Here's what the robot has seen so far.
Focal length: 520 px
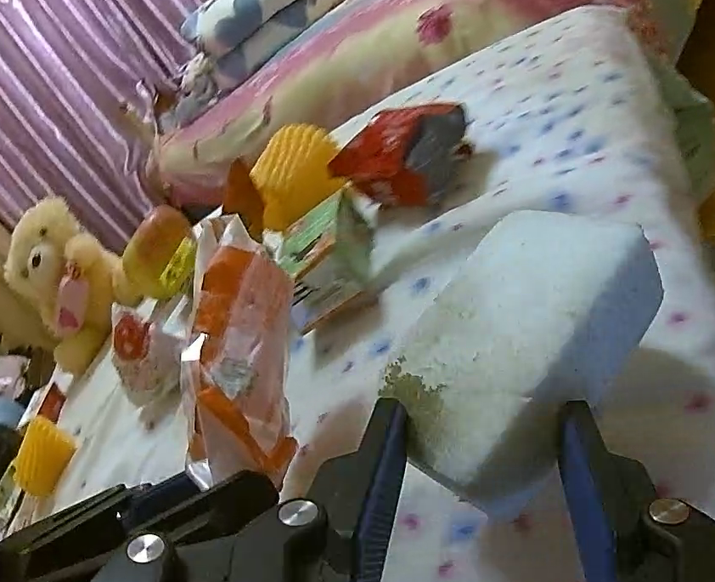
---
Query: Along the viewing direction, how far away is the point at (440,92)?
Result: approximately 379 mm
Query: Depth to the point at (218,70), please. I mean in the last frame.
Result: approximately 1661 mm
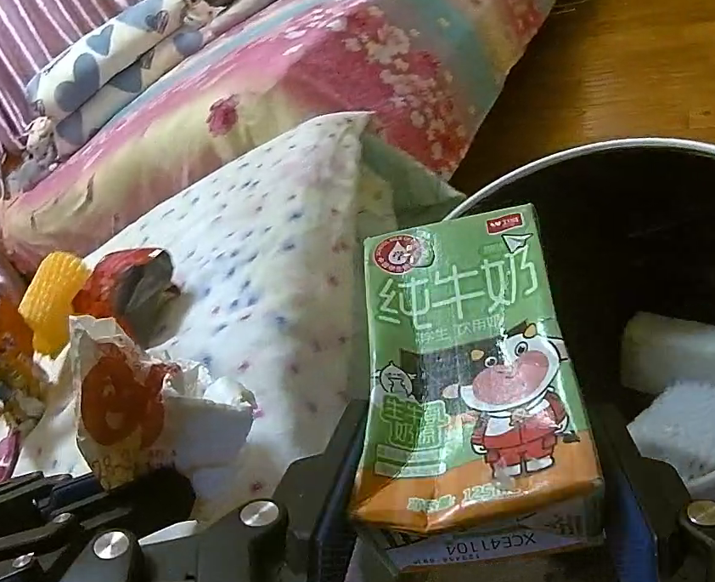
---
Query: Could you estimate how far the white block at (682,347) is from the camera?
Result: approximately 244 mm
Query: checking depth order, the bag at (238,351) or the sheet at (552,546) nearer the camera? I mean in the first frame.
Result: the sheet
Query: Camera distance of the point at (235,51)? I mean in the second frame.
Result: approximately 975 mm
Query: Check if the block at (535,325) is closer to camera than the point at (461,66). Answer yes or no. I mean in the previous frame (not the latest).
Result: yes
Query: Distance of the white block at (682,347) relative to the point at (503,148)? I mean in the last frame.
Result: approximately 904 mm
